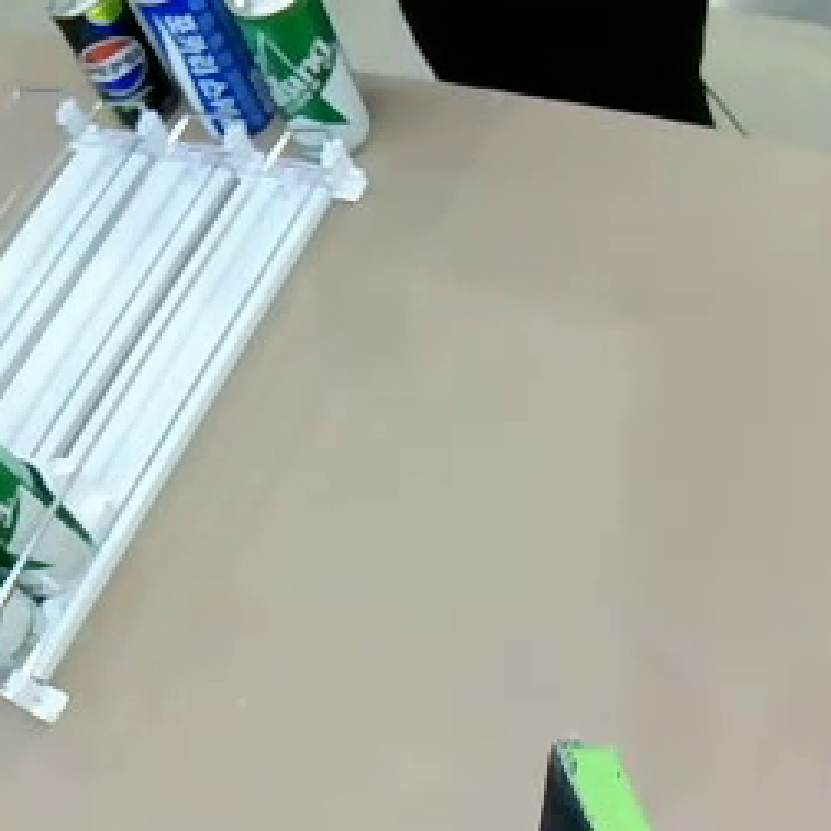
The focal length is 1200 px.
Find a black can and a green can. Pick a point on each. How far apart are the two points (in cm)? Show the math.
Black can: pixel (90, 8), depth ≈ 76.3 cm
Green can: pixel (281, 8), depth ≈ 66.4 cm
Offset across the image ≈ 12.8 cm
Depth offset = 76.3 − 66.4 = 9.9 cm
Total distance = √(offset across the image² + depth offset²) = √(12.8² + 9.9²) = 16.2 cm
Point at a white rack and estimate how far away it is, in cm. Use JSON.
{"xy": [90, 351], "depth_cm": 74.6}
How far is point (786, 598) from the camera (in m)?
0.515
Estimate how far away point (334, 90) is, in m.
0.719
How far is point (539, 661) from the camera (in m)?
0.546
